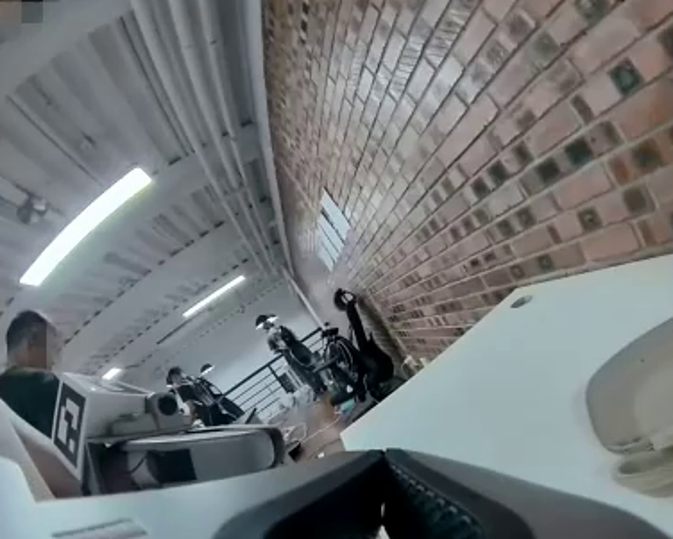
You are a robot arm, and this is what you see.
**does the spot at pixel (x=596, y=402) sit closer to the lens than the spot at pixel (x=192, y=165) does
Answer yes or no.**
Yes

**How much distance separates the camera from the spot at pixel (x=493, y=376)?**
Approximately 345 millimeters.

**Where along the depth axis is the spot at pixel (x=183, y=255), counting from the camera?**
The camera is 3780 millimeters from the spot at pixel (x=183, y=255).

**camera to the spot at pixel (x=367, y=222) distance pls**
Roughly 1327 millimeters.

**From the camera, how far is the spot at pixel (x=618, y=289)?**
Approximately 296 millimeters.

